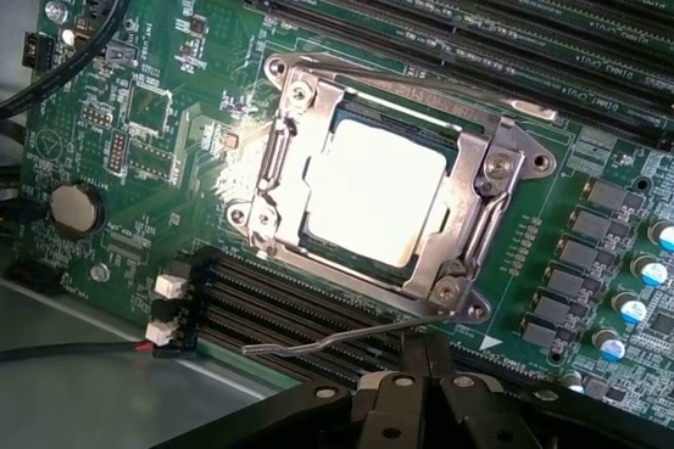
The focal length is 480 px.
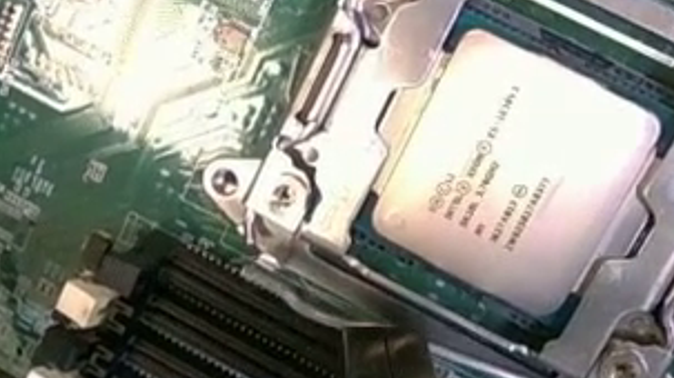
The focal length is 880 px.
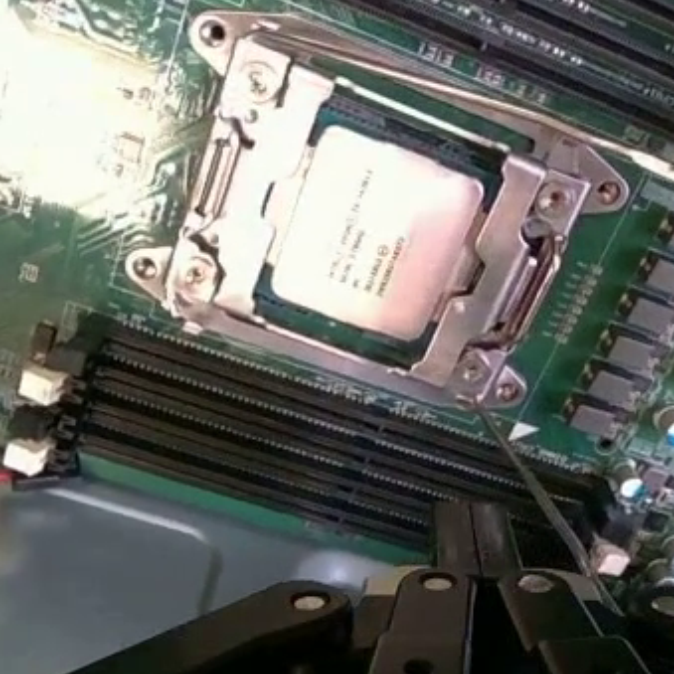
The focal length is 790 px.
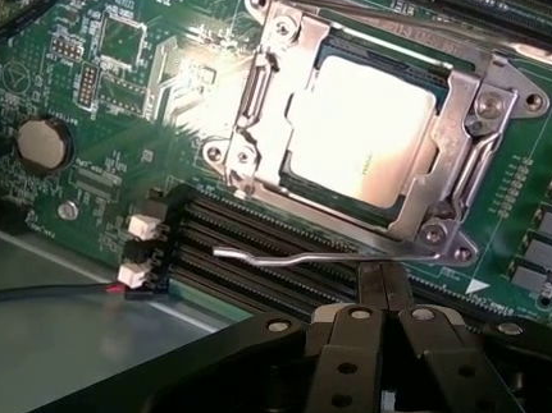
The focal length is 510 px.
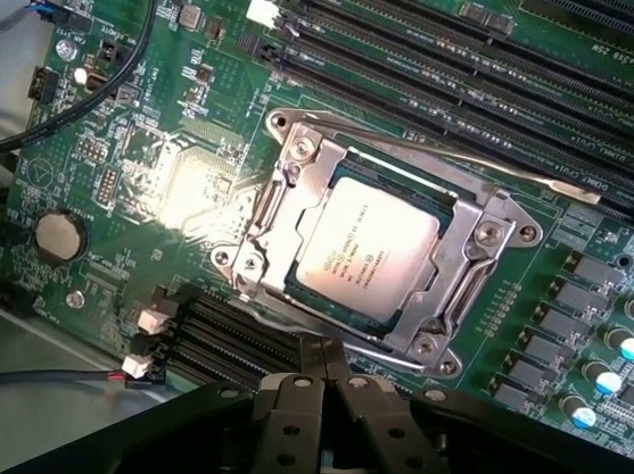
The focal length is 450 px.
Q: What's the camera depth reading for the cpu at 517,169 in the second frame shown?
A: 6.1 inches
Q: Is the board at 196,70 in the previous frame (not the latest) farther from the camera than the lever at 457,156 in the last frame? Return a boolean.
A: true
